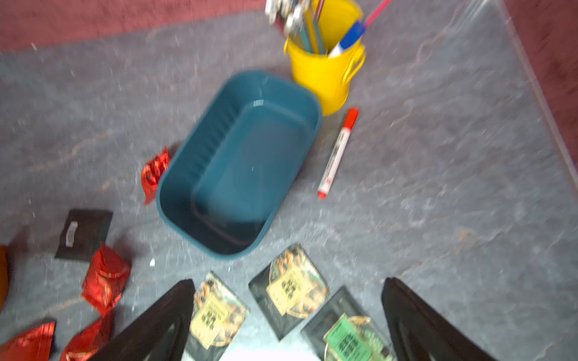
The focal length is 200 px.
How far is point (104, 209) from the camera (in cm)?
35.5
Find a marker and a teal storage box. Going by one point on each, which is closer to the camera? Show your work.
Marker: at (330, 172), depth ≈ 30.3 cm
Teal storage box: at (229, 176), depth ≈ 33.6 cm
Comparison: 30.3 < 33.6
Closer to the camera: marker
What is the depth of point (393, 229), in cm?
28.6
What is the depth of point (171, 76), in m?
0.416
